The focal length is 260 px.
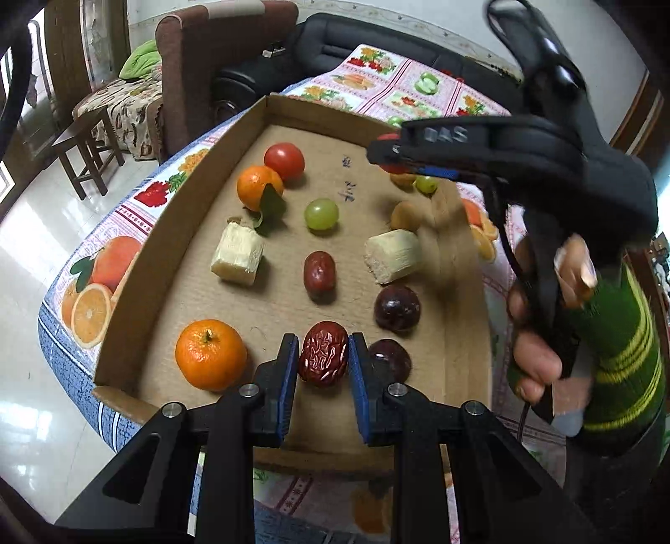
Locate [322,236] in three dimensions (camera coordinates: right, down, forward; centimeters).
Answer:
(0.0, -2.8, 18.7)

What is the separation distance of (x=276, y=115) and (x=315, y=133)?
50 millimetres

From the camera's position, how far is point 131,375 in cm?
10.8

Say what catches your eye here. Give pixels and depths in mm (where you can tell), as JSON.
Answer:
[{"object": "green grape", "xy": [321, 212], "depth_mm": 175}, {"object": "wrinkled red date", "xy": [323, 359], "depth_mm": 111}, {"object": "cardboard tray", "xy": [159, 234], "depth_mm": 129}, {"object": "dark plum", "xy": [389, 360]}, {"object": "tomato", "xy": [285, 160], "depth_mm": 187}]

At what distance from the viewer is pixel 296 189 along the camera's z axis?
0.207m

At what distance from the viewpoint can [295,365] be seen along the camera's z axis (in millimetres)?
103

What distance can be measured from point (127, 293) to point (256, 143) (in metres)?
0.195

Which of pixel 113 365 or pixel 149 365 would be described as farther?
pixel 149 365

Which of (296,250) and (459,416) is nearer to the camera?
(459,416)

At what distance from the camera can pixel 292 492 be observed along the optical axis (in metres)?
0.102

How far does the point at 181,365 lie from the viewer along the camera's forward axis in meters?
0.103

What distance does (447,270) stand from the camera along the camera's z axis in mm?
192

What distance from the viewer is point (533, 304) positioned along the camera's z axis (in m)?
0.095

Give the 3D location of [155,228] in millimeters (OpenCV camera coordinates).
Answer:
(-96, -26, 124)

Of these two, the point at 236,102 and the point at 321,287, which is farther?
the point at 236,102

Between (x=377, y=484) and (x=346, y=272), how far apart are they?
0.460 ft

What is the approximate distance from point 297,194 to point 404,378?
0.158 m

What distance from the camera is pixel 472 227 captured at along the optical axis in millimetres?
242
